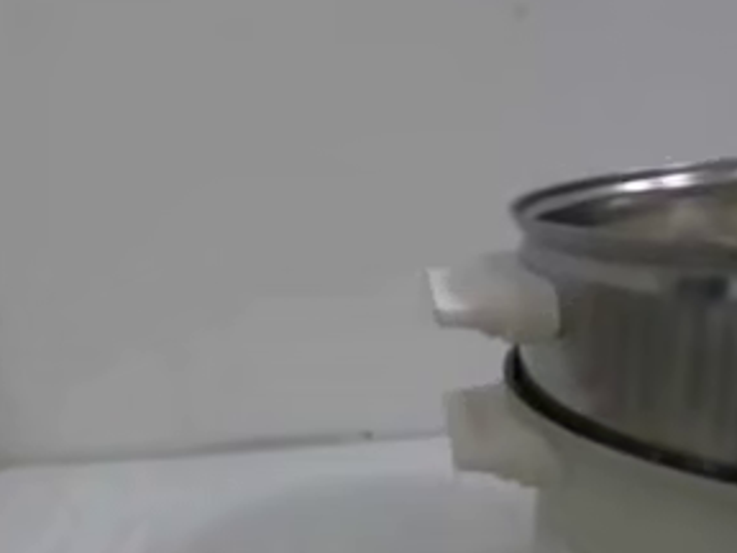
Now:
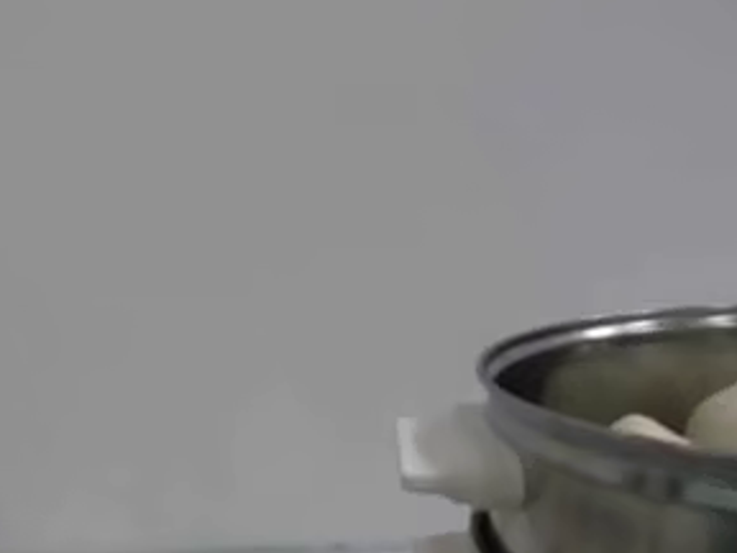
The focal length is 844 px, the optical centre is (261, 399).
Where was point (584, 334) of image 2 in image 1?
[619, 187]
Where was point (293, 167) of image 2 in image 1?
[311, 45]
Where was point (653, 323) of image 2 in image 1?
[689, 177]
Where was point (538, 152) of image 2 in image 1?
[565, 18]
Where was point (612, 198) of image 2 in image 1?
[642, 65]
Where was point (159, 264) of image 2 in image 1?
[179, 152]
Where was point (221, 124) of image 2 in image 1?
[237, 1]
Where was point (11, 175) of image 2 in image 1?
[25, 64]
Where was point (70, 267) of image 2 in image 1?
[88, 158]
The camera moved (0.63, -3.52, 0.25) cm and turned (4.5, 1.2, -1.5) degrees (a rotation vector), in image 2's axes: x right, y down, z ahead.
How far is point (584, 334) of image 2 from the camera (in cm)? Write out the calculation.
Match in image 1: (619, 187)
Lens distortion: small
Without the rotation = (619, 187) rotated by (-4.5, -1.2, 1.5) degrees = (597, 267)
Parallax in y = 267 - 334 = -67 px
Pixels from centre = 267 - 399 = -132 px
Depth = (focal length × move down - pixels from centre × move ahead) / parallax = (844 × (-3.52) - (-132) × 0.25) / (-67) = (-2970.88 - (-33)) / (-67) = -2937.88 / (-67) = 43.8 cm
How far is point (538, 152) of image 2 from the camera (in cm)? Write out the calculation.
Match in image 1: (565, 18)
Lens distortion: small
Without the rotation = (565, 18) rotated by (-4.5, -1.2, 1.5) degrees = (545, 105)
Parallax in y = 105 - 152 = -47 px
Pixels from centre = 105 - 399 = -294 px
Depth = (focal length × move down - pixels from centre × move ahead) / parallax = (844 × (-3.52) - (-294) × 0.25) / (-47) = (-2970.88 - (-73.5)) / (-47) = -2897.38 / (-47) = 61.6 cm
